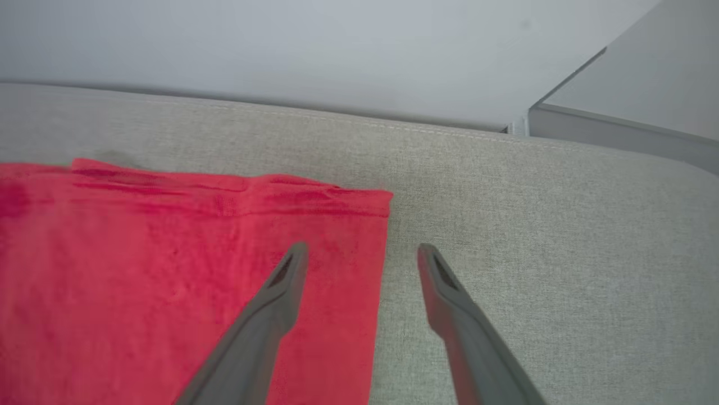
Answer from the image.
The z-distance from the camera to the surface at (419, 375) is 7.1 inches.
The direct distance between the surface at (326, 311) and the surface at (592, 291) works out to 8.2 inches.
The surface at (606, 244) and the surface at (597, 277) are 1.2 inches apart.
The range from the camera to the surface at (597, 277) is 8.6 inches.
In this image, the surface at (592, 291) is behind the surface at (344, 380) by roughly 1.6 inches.
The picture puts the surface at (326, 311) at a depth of 7.2 inches.
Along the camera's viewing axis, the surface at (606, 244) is 8.9 inches out.
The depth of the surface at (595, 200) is 9.2 inches.
